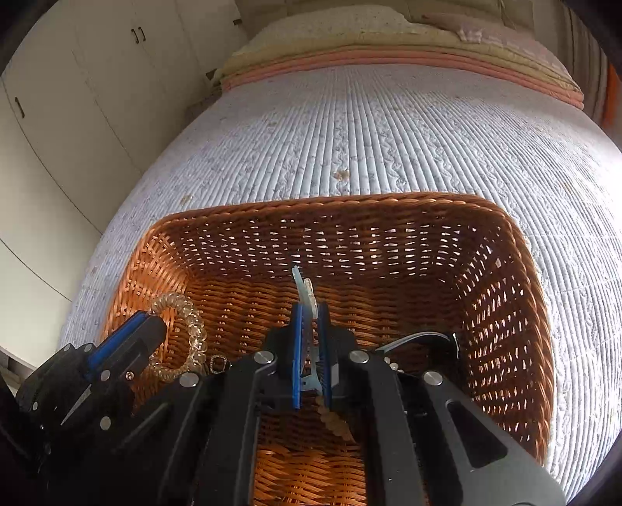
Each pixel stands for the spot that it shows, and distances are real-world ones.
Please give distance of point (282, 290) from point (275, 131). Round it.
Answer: 12 in.
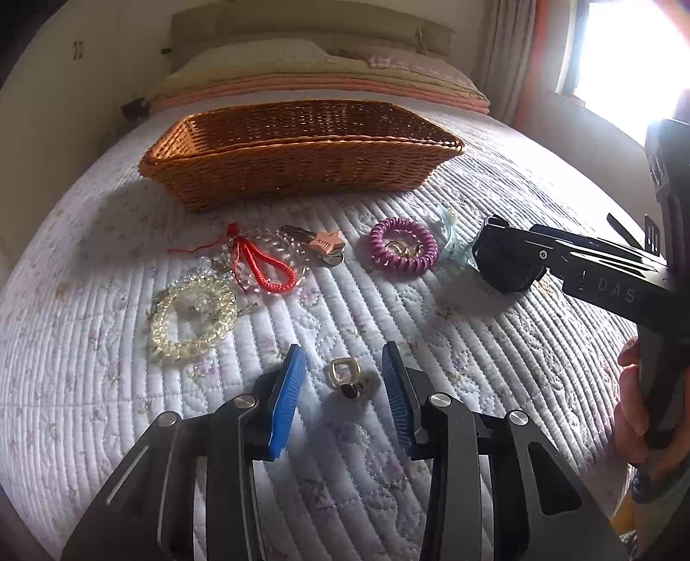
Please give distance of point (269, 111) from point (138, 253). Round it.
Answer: 9 in.
